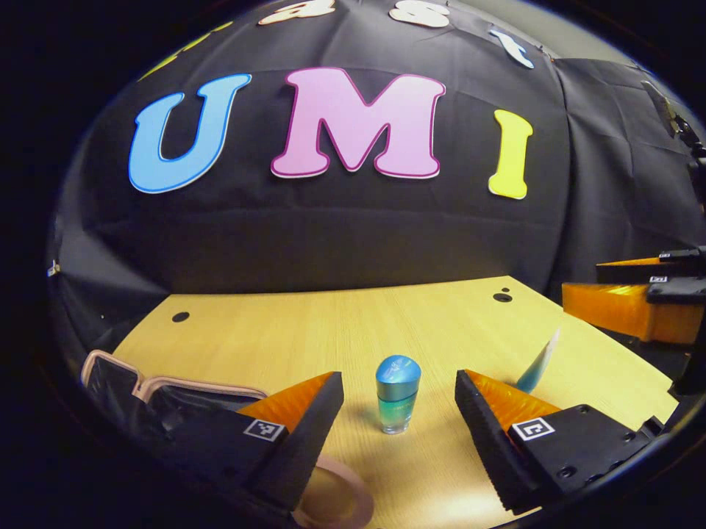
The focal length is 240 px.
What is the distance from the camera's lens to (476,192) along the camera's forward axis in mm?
524

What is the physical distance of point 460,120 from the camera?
1.441 feet

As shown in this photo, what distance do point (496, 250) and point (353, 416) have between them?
621mm

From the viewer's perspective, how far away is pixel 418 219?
1.767 ft

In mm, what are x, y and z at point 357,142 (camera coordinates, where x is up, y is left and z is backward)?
(287, 4, -440)

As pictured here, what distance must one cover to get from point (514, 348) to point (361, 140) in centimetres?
57.0

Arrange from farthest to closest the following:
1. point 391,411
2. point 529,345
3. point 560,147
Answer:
point 560,147 → point 529,345 → point 391,411

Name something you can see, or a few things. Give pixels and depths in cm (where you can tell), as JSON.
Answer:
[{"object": "small teal bottle", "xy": [398, 393], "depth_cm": 17.2}, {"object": "wooden table", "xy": [340, 331], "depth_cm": 45.5}, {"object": "open suitcase", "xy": [104, 361]}]

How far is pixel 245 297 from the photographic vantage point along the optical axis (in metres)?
0.590

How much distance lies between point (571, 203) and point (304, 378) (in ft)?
3.247

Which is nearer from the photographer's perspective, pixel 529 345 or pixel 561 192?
pixel 529 345

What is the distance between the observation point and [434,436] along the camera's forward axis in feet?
0.684

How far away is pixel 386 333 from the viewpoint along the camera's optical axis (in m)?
0.442

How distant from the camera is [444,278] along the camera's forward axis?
24.83 inches

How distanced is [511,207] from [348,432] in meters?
0.706

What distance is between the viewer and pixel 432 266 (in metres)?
0.604

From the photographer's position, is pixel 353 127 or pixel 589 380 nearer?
pixel 589 380

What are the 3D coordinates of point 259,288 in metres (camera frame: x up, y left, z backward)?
(-0.068, 0.250, -0.592)
